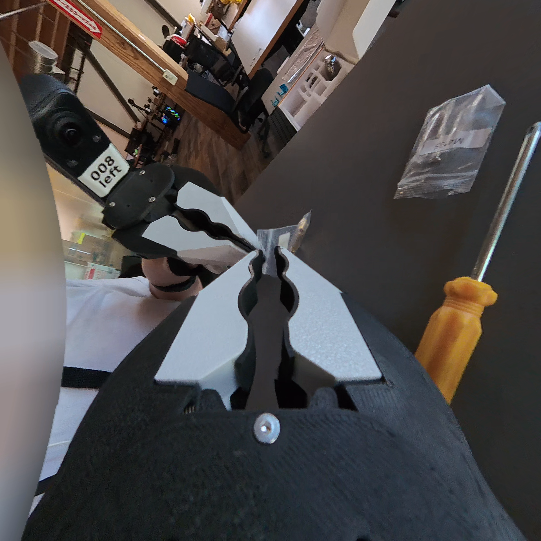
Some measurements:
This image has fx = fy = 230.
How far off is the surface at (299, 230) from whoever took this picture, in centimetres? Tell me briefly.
The surface at (299, 230) has a depth from the camera of 17.9 centimetres.
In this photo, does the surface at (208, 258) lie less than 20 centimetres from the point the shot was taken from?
yep
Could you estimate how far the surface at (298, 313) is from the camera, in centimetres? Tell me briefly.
The z-distance from the camera to the surface at (298, 313) is 8.6 centimetres.
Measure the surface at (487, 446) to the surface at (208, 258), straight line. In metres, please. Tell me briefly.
The surface at (487, 446) and the surface at (208, 258) sit about 0.169 metres from each other.
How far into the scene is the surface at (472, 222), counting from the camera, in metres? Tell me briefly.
Looking through the camera, the surface at (472, 222) is about 0.112 metres away.
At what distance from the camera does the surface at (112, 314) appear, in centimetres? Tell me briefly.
The surface at (112, 314) sits 26.7 centimetres from the camera.
